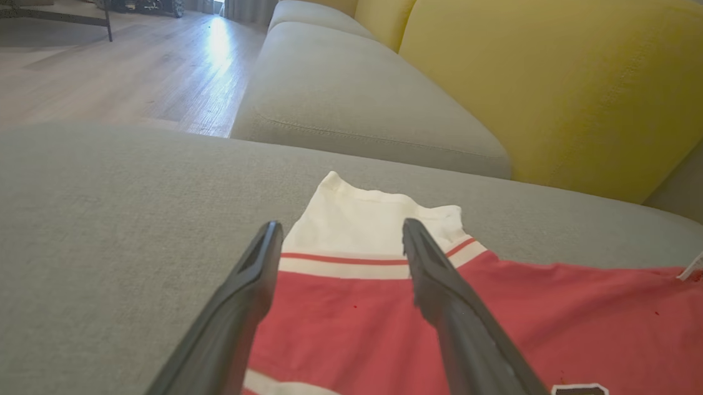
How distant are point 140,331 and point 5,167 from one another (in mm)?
215

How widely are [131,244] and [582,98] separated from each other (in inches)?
27.66

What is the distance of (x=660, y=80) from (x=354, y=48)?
78.0 centimetres

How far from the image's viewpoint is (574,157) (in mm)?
591

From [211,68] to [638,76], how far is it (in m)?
1.795

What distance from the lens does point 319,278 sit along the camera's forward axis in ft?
0.632

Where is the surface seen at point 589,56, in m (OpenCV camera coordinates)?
(0.429, -0.255, 0.551)

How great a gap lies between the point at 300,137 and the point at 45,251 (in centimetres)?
37.9

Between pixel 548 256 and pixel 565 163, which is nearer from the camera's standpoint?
pixel 548 256

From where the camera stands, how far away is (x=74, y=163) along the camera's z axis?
0.245 metres

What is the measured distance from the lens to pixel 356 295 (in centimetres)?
18.9

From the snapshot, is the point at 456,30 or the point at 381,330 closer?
the point at 381,330

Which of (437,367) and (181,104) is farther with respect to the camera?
(181,104)

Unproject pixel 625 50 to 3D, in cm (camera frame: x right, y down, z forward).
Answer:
(45.6, -24.5, 50.3)

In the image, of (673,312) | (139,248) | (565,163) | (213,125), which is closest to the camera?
(139,248)

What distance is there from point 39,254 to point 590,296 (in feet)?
1.230

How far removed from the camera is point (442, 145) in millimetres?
583

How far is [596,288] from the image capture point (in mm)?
238

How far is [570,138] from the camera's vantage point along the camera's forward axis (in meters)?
0.584

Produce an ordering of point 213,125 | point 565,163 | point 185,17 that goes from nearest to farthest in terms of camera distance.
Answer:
1. point 565,163
2. point 213,125
3. point 185,17

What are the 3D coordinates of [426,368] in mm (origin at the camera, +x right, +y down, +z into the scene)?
(40, 92, 161)

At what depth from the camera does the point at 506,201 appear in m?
0.355

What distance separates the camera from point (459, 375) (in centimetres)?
6.5
